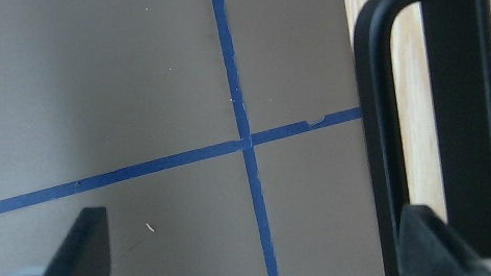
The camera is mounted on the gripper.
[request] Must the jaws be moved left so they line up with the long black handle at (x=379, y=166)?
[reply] No
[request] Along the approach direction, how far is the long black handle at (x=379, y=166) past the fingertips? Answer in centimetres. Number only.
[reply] 1.6
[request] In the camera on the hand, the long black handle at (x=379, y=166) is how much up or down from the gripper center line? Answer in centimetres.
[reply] up 1.3
